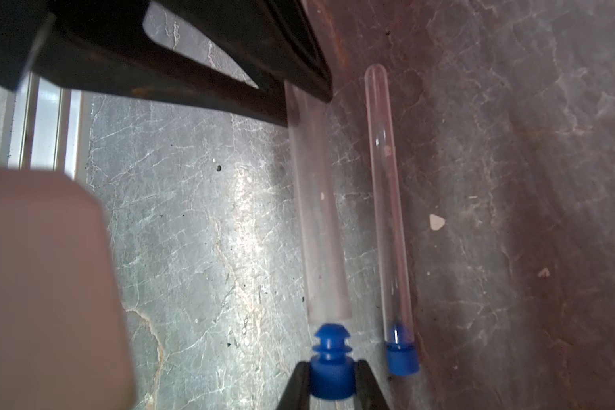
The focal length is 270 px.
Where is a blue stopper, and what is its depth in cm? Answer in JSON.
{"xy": [331, 385], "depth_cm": 8.7}
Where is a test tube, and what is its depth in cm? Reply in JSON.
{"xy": [392, 253], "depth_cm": 15.5}
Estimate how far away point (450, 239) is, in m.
0.152
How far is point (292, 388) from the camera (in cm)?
7.9
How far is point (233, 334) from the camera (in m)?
0.160
